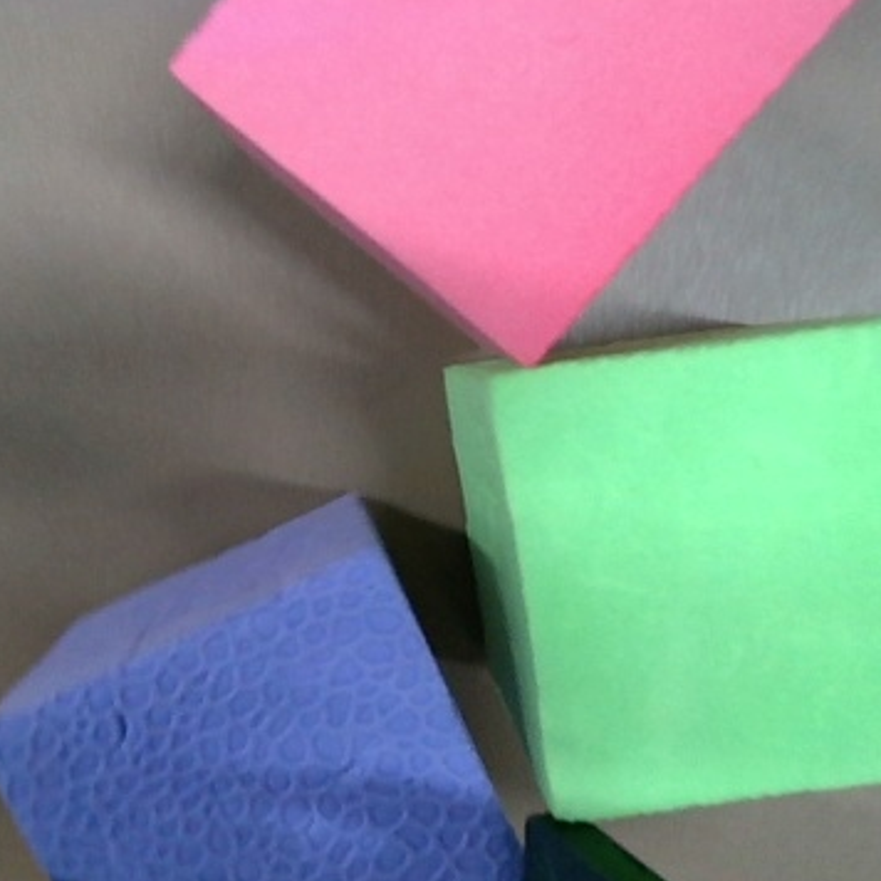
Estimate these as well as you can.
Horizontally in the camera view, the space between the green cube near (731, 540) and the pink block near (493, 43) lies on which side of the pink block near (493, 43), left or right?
right
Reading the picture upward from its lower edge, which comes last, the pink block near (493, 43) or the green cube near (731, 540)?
the pink block
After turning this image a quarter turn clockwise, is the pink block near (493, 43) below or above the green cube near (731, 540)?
above
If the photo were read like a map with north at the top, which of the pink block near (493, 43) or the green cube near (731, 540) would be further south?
the green cube
